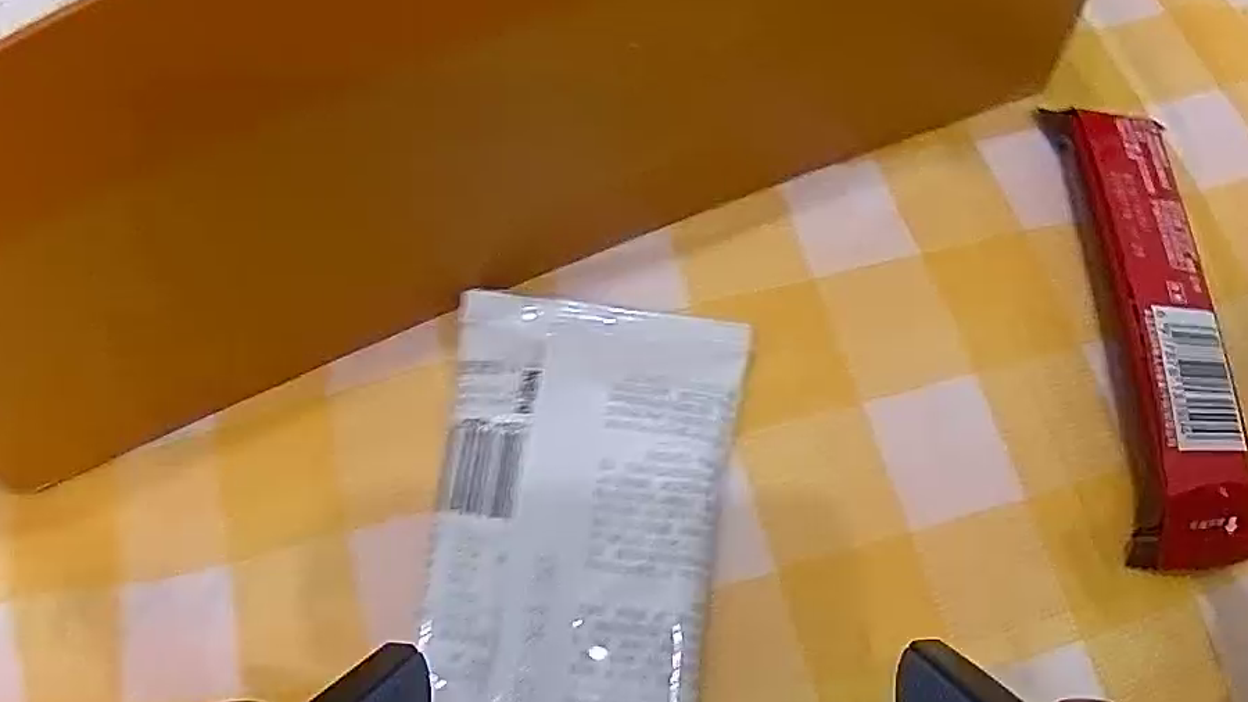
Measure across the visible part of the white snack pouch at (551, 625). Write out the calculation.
Actual span ≈ 5.4 cm
Endpoints: (421, 612), (702, 641)
Apparent span = √((702 − 421)² + (641 − 612)²) = 282 px
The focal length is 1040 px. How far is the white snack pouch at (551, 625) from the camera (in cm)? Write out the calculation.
Distance = focal length × actual span / apparent span = 1040 × 5.4 / 282 = 19.9 cm
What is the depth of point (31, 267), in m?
0.159
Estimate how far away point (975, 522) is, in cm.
20.9
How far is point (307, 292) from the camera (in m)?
0.202
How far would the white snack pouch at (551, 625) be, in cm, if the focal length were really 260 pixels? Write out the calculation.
Distance = focal length × actual span / apparent span = 260 × 5.4 / 282 = 5.0 cm
